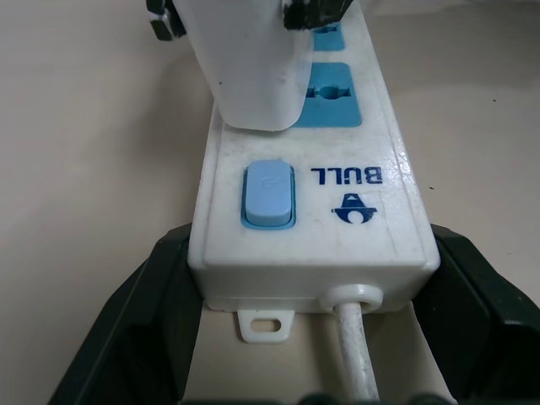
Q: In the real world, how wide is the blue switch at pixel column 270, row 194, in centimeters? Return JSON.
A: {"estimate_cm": 1.3}
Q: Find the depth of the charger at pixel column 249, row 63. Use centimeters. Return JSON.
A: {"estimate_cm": 7.2}
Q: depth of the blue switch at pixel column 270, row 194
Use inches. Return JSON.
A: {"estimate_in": 3.2}
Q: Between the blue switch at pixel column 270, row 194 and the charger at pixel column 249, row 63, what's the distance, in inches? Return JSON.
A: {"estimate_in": 1.2}
